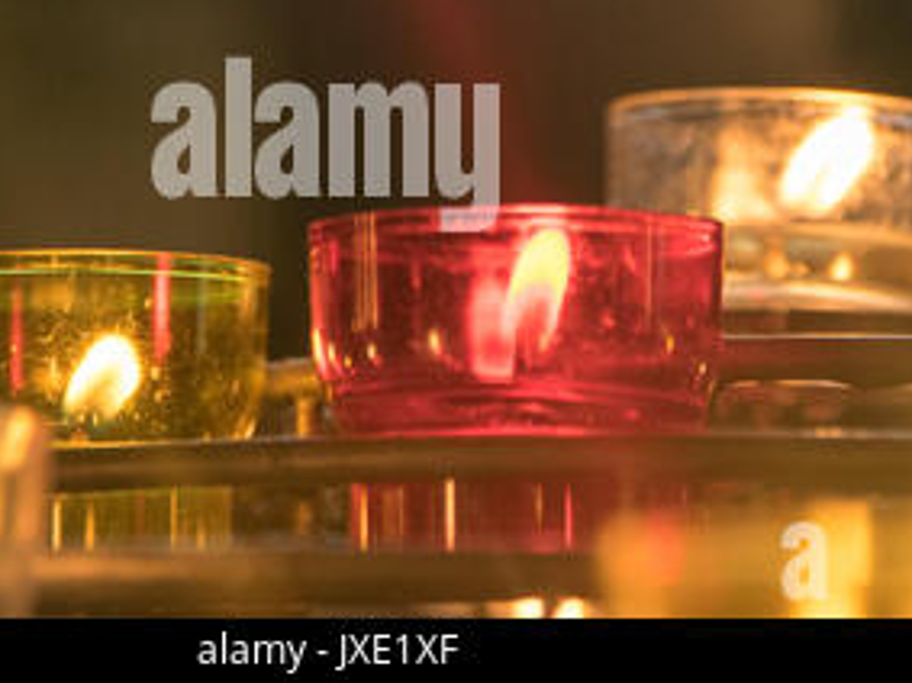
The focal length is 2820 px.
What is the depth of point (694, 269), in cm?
27.7
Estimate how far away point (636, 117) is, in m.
0.415
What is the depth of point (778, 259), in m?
0.396
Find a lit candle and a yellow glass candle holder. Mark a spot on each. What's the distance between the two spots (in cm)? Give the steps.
Lit candle: at (514, 320), depth ~ 27.5 cm
Yellow glass candle holder: at (85, 339), depth ~ 29.1 cm
Offset across the image ~ 4.3 cm
Depth offset = 29.1 - 27.5 = 1.6 cm
Distance = sqrt(offset across the image**2 + depth offset**2) = sqrt(4.3**2 + 1.6**2) = 4.6 cm
